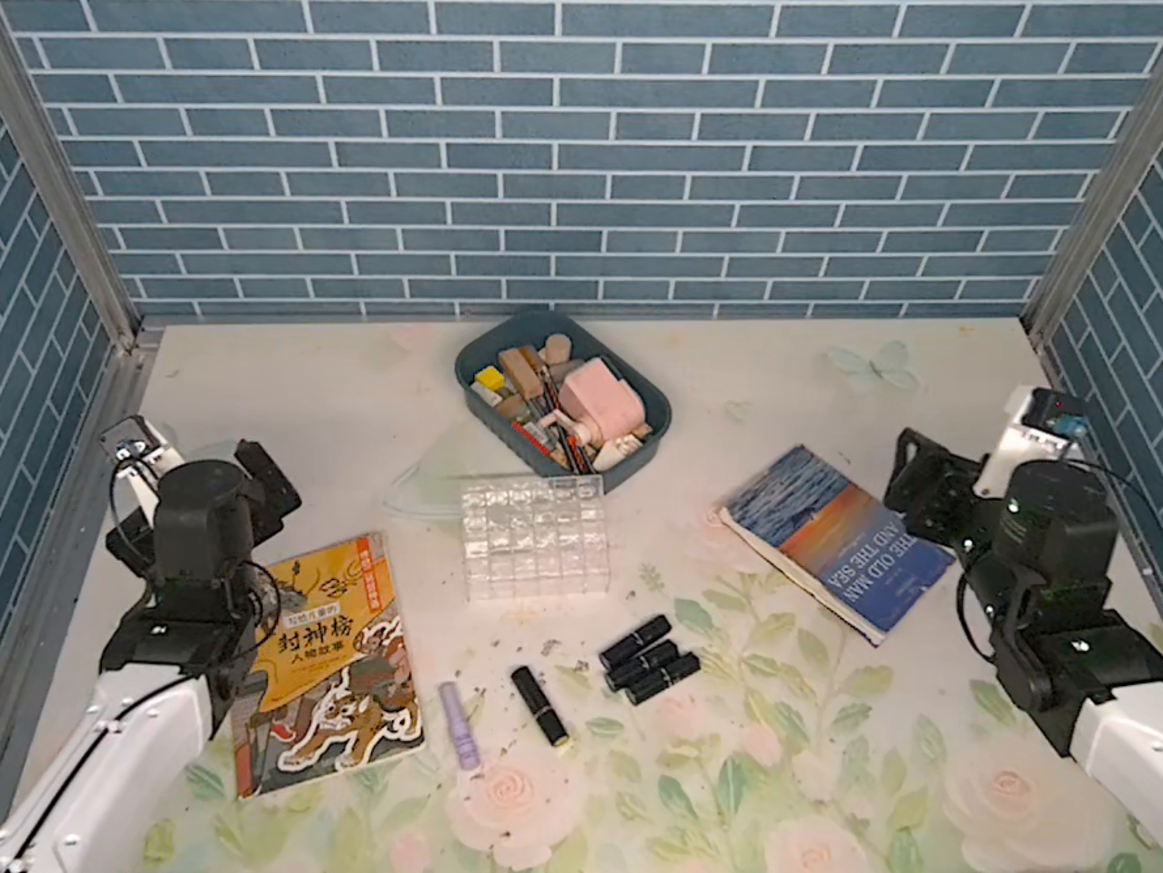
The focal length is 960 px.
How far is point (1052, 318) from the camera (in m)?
1.25
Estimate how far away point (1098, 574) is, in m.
0.61
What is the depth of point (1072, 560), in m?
0.60
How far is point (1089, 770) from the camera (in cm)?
56.5
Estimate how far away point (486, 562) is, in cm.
98.4
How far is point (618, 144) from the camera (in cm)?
106.9
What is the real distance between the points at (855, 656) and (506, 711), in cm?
34.8
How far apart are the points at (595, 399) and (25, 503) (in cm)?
63.5
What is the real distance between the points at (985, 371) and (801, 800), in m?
0.62
